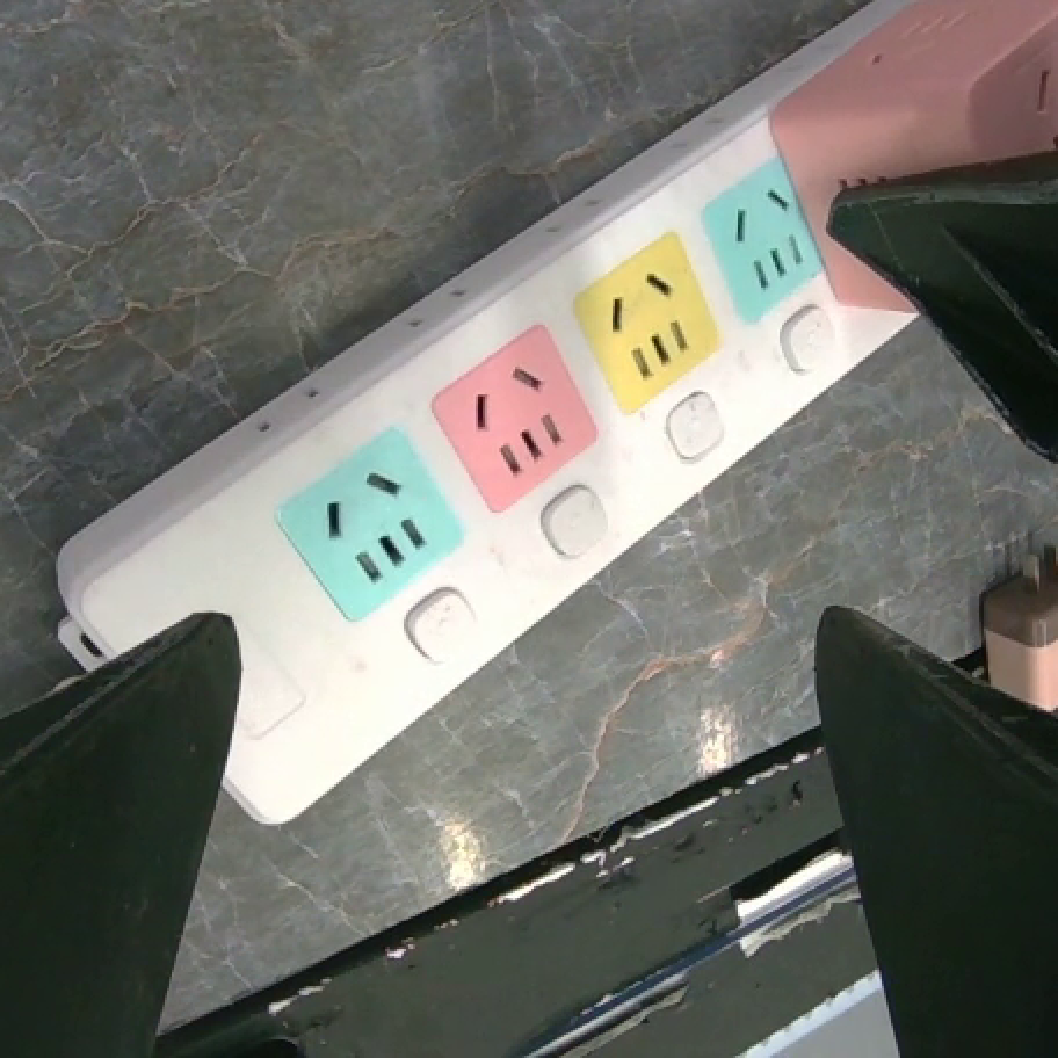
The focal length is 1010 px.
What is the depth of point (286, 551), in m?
0.216
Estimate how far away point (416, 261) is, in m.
0.246
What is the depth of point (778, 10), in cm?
27.8
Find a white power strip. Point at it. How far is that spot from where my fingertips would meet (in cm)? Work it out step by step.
Where the fingertips would meet: pixel (522, 630), depth: about 14.9 cm
White power strip: pixel (414, 502), depth: about 22.8 cm
Forward = object depth - fingertip depth = 22.8 - 14.9 = 7.9 cm
Right of the fingertips: about -2.6 cm
Down from the fingertips: about -1.9 cm
Straight-line distance = sqrt(forward^2 + right^2 + down^2) = sqrt(7.9^2 + (-2.6)^2 + (-1.9)^2) = 8.5 cm
